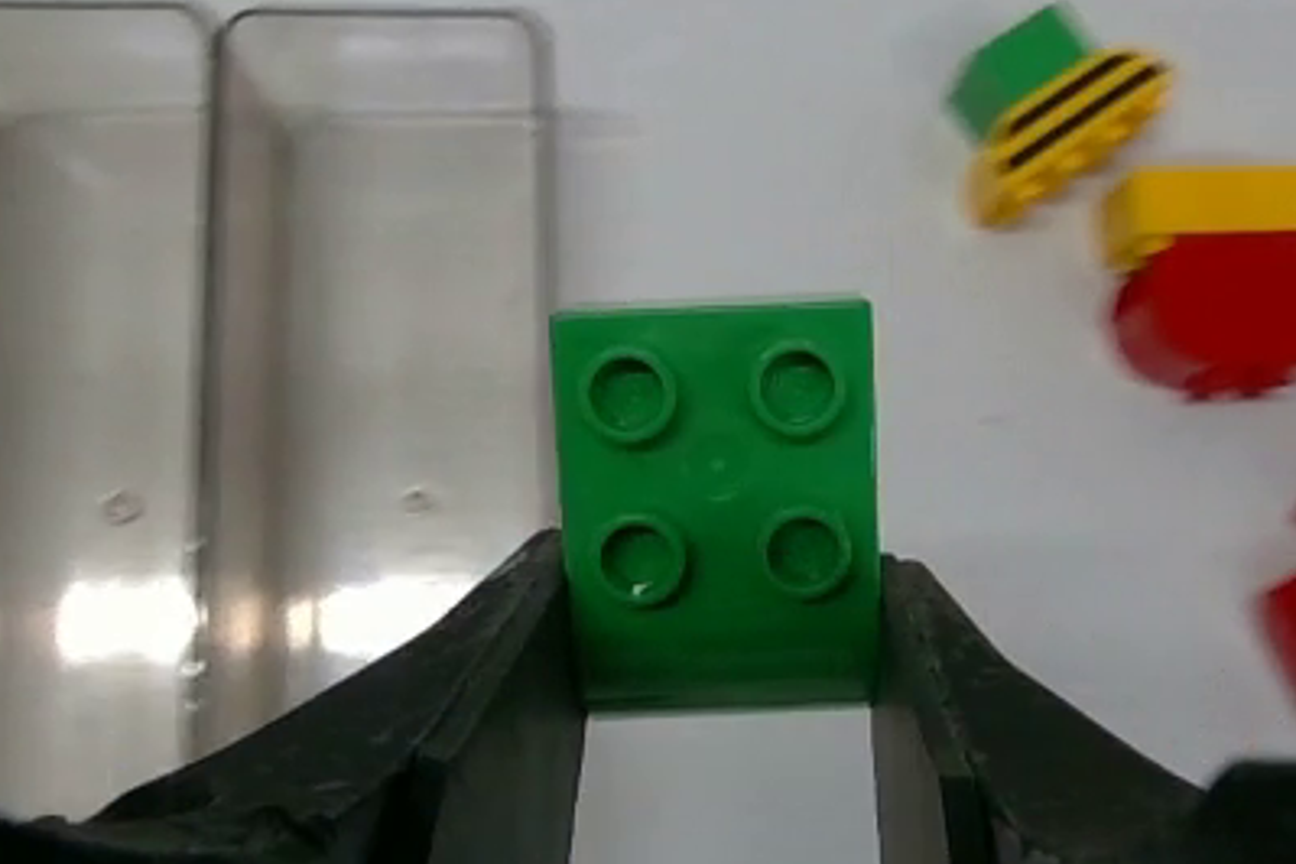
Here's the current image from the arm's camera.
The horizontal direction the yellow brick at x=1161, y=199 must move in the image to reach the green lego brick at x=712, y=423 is left.
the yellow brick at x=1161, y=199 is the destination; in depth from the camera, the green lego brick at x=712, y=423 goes farther
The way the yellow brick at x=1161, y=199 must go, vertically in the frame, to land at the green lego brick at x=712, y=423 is down.
